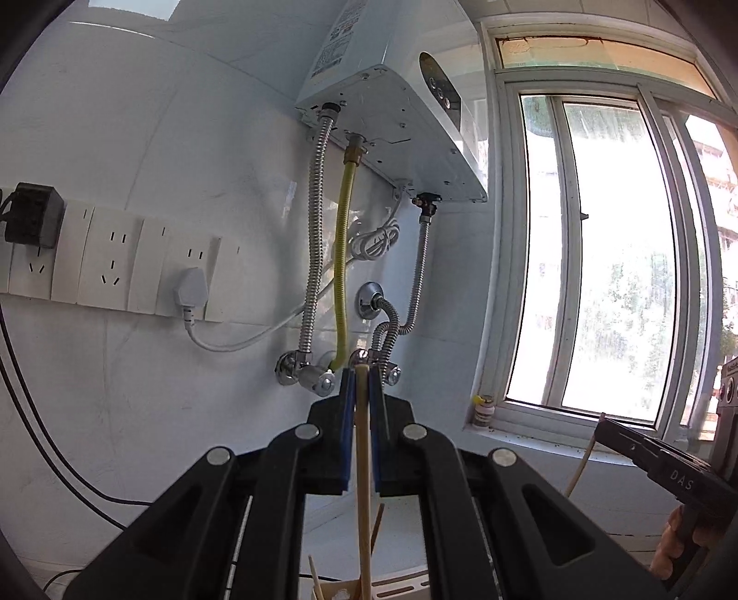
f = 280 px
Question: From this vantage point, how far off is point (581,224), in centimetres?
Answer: 53.2 cm

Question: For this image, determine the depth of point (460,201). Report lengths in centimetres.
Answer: 47.7 cm

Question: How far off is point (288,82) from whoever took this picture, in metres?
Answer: 0.281 m

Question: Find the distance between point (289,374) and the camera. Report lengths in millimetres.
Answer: 349 mm

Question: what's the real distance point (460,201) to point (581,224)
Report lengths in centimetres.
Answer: 37.1 cm

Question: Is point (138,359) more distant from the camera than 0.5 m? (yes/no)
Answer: no

